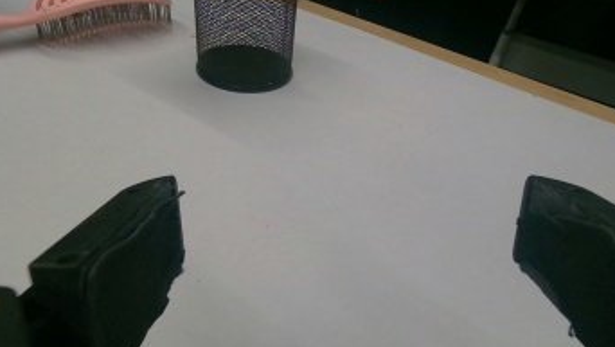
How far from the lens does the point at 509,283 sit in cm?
20.0

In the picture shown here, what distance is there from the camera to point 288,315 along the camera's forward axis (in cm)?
17.2

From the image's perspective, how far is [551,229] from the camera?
0.080 metres

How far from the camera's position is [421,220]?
22.8cm

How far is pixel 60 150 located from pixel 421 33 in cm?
177.4

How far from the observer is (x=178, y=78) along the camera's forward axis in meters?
0.322

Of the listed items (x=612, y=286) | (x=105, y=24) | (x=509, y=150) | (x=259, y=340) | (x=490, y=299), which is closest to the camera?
(x=612, y=286)

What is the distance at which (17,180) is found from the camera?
0.699 ft

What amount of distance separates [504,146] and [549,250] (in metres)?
0.247

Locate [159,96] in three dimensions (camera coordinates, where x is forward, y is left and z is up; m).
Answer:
(0.297, 0.112, 0.059)

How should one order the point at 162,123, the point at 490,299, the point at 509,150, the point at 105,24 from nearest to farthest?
the point at 490,299 < the point at 162,123 < the point at 509,150 < the point at 105,24

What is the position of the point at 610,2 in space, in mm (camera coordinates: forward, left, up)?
(1345, -1075, 606)

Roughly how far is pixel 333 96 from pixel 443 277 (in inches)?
7.25

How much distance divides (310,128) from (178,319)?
0.542 ft

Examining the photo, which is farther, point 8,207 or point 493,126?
point 493,126

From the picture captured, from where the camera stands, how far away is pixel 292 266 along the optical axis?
0.192 m

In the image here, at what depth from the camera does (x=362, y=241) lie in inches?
8.27

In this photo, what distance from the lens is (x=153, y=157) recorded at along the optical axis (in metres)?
0.242

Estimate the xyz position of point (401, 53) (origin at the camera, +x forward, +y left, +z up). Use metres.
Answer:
(0.427, -0.104, 0.133)

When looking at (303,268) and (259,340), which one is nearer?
(259,340)

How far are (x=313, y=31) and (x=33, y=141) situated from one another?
0.307m

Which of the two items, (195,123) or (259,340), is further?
(195,123)

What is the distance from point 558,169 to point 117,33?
0.400m
